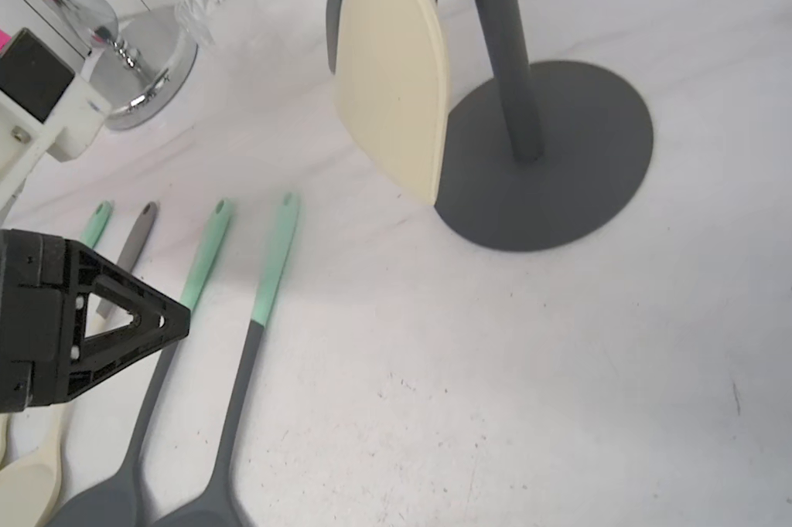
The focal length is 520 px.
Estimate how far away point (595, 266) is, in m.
0.303
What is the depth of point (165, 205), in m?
0.505
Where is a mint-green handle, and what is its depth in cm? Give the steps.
Pixel: (287, 215)
Endpoints: (258, 323), (293, 193)
Size in pixels = √((293 − 258)² + (323 − 193)²) = 135 px
Real size ≈ 10.8 cm
Depth = focal length × real size / size in pixels = 520 × 10.8 / 135 = 41.6 cm
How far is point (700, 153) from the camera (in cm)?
30.0
